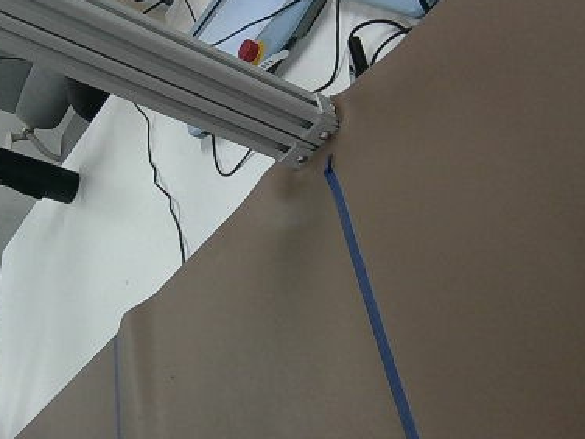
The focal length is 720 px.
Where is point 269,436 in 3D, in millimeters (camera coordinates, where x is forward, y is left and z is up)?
(593, 19, -176)

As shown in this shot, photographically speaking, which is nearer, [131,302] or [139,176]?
[131,302]

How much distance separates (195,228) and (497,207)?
0.598 metres

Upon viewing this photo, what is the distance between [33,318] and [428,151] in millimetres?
1126

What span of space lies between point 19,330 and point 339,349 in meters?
1.121

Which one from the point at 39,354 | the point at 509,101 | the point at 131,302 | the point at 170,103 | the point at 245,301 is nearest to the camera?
the point at 509,101

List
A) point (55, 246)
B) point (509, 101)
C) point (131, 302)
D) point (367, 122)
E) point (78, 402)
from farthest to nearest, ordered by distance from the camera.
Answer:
point (55, 246), point (131, 302), point (78, 402), point (367, 122), point (509, 101)

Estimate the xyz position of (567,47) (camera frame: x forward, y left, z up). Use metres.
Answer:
(0.467, -0.173, 0.109)

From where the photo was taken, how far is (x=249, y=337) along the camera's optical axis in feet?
2.137

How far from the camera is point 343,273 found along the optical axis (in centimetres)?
57.6

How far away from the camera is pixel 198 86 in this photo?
1.826 feet

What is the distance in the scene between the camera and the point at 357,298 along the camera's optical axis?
55.6 cm

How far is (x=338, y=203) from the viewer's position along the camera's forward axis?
604 mm

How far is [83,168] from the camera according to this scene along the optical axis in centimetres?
145.2

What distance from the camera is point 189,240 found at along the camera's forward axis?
39.83 inches

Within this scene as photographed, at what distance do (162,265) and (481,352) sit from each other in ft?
2.213

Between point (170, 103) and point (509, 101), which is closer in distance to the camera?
point (509, 101)

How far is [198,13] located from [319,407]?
32.23 inches

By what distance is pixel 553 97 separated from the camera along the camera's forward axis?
466 millimetres

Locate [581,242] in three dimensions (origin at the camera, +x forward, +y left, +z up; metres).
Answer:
(0.425, -0.163, -0.012)

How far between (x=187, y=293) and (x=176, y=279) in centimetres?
3.3

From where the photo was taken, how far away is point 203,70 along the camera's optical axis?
0.545 meters

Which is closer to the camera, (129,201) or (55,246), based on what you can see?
(129,201)
